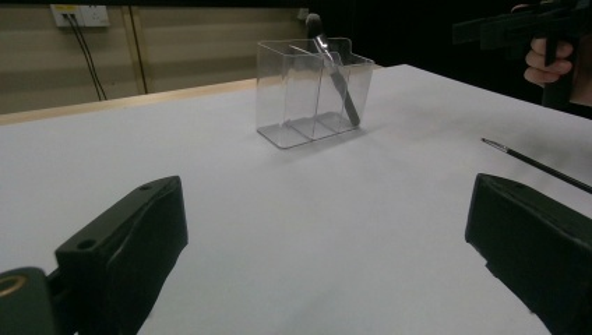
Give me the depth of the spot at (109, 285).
Roughly 54 mm from the viewpoint.
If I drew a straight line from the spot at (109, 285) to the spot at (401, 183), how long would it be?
Looks like 279 mm.
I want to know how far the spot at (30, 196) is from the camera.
It's 239 mm away.
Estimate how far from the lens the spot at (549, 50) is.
The spot at (549, 50) sits about 308 mm away.
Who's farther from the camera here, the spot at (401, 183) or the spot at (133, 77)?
The spot at (133, 77) is farther.
